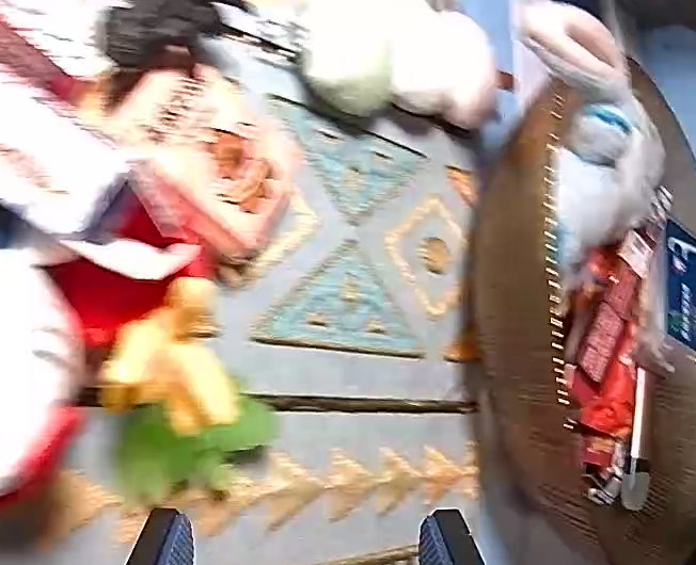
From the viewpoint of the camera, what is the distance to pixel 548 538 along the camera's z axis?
33.8cm

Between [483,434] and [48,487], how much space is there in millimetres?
205

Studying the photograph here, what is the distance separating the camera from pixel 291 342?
0.227m

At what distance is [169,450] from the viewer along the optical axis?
0.611ft

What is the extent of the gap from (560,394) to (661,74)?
0.421 meters

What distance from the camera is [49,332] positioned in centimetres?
11.9

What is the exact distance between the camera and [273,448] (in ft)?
0.709

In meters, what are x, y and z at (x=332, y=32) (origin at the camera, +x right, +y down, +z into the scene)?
(-0.005, -0.093, 0.230)

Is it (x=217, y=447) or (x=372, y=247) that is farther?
(x=372, y=247)

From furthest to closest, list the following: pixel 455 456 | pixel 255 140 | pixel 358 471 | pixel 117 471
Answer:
pixel 455 456, pixel 358 471, pixel 255 140, pixel 117 471

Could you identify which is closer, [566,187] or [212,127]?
[212,127]

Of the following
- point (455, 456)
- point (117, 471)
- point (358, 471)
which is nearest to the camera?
point (117, 471)

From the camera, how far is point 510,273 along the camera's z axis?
0.776ft

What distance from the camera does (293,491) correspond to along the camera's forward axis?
0.219 m

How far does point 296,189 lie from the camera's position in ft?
0.783

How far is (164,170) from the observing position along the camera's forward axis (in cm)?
18.0

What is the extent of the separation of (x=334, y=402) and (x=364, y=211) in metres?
0.077

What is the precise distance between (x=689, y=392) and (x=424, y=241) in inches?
8.22

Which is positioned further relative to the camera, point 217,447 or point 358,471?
point 358,471

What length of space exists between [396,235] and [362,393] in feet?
0.226

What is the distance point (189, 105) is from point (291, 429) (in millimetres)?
113

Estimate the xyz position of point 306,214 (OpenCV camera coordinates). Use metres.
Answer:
(-0.015, -0.025, 0.241)

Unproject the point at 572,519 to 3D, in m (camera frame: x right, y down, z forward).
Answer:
(0.095, 0.096, 0.250)
